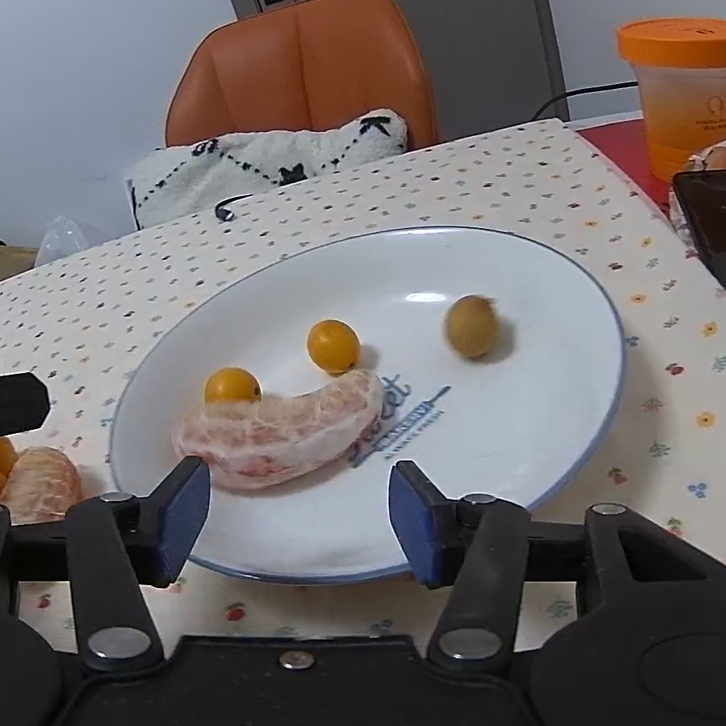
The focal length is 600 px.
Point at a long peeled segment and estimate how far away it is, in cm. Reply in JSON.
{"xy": [288, 432], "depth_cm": 22.7}
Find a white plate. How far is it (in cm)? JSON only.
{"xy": [520, 296], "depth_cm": 25.4}
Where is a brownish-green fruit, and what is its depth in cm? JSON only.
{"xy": [472, 324], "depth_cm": 24.2}
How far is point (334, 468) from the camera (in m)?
0.231
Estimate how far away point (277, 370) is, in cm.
29.3
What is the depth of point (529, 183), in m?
0.407
